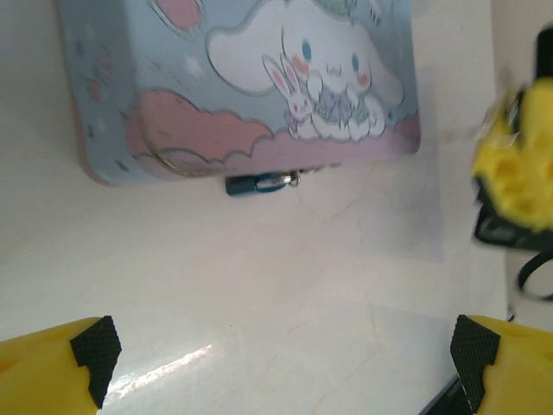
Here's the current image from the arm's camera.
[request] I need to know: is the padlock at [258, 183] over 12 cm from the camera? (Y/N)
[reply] Y.
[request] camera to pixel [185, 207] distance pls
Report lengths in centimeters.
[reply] 18.0
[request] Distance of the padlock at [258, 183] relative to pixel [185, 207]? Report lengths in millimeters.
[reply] 42
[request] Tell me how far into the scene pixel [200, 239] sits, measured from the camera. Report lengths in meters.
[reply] 0.186
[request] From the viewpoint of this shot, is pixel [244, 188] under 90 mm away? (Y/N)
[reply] N.
